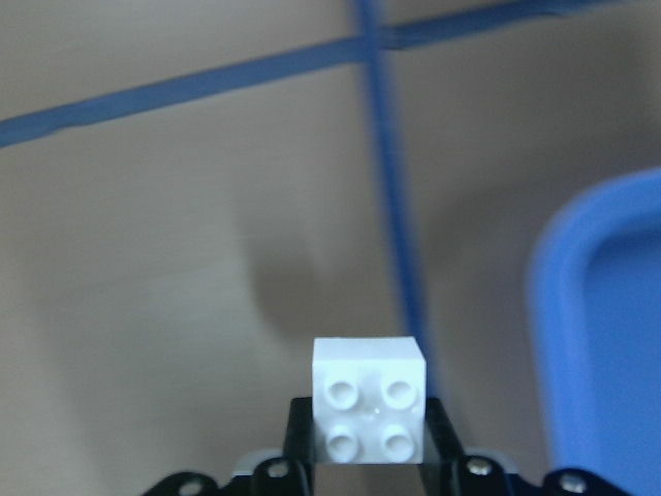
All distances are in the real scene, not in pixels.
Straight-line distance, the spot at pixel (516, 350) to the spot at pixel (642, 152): 99 millimetres.
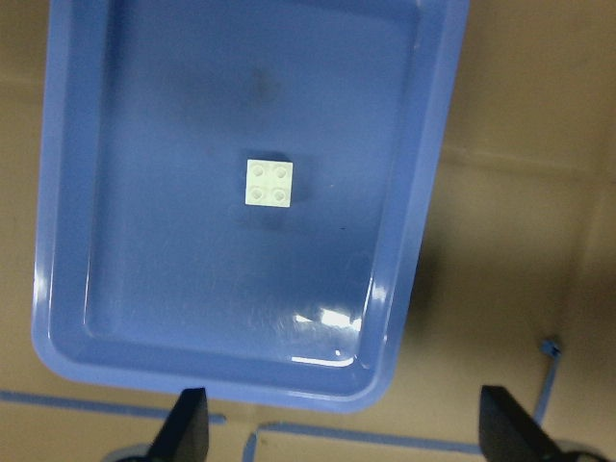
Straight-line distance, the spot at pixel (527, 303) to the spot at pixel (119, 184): 335 millimetres.
